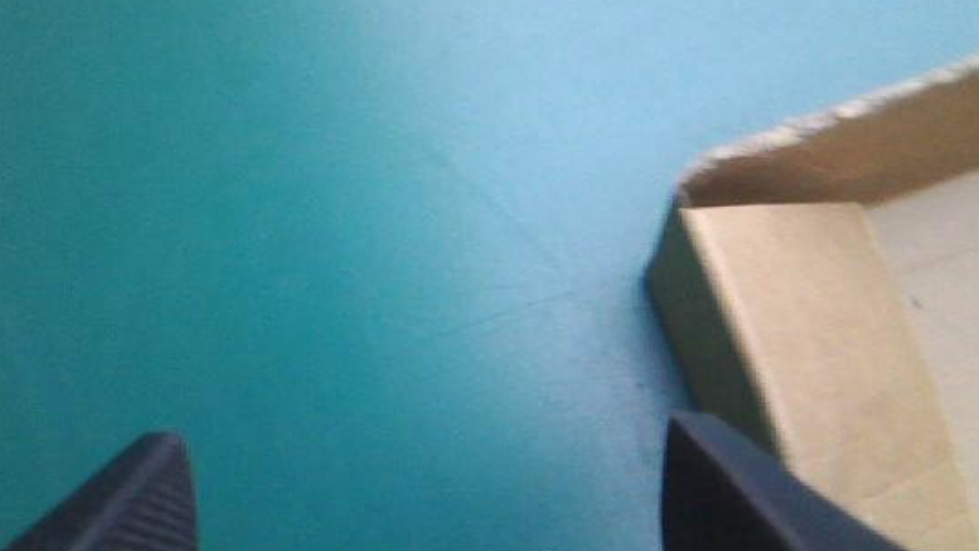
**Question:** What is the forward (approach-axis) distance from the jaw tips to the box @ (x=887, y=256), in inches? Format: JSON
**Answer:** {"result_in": 9.1}

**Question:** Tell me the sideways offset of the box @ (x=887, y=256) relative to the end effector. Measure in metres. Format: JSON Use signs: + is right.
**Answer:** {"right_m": 0.187}

